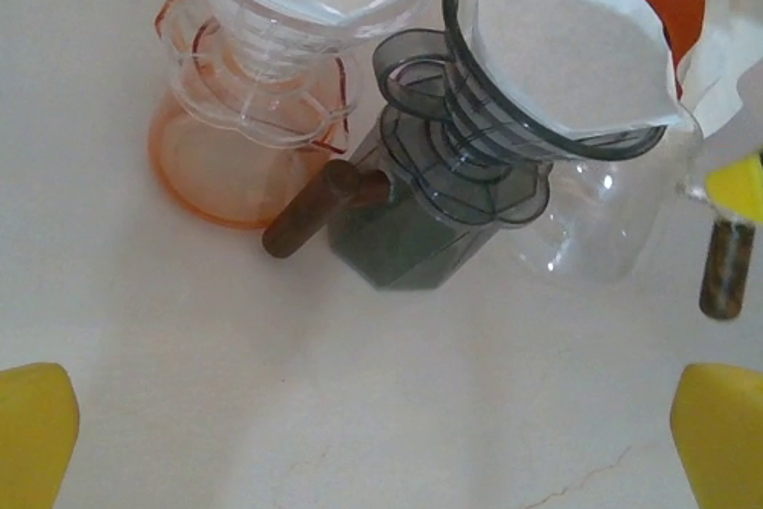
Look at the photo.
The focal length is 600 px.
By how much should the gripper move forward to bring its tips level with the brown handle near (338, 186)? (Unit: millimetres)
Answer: That'd be 163mm.
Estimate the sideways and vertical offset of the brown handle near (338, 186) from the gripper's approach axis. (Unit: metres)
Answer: Move 0.014m left and 0.047m down.
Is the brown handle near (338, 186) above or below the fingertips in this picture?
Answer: The brown handle near (338, 186) appears above the fingertips in the picture.
